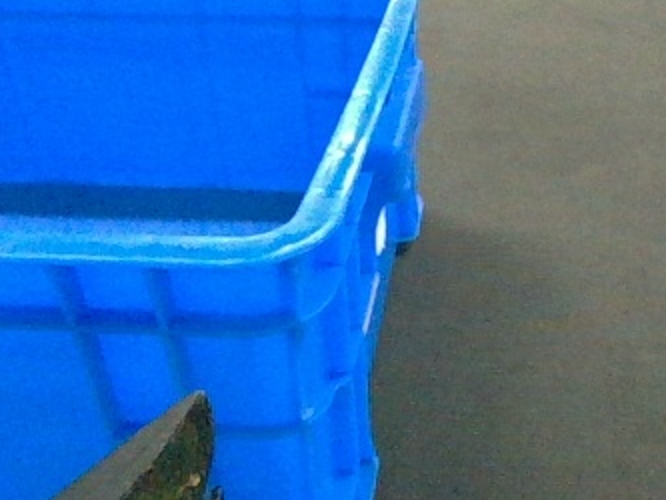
### ok so the point at <445, 469> and the point at <187, 437>, which one is further away from the camera in this shot
the point at <445, 469>

### ok so the point at <481, 167> and the point at <635, 427>, which one is further away from the camera in this shot
the point at <481, 167>

### ok so the point at <285, 309> and the point at <545, 289>, which one is further away from the camera in this shot
the point at <545, 289>

### distance from camera to the point at <665, 359>? Use centimetres. A rough figure will do.
43 cm

### How far are the point at <445, 469> and the point at <187, 437> from each other? Use centimetres. A rough figure will do.
30 cm

### What is the Euclidean distance between the point at <635, 427> and the point at <481, 167>? Use centimetres. A rough figure will do.
30 cm

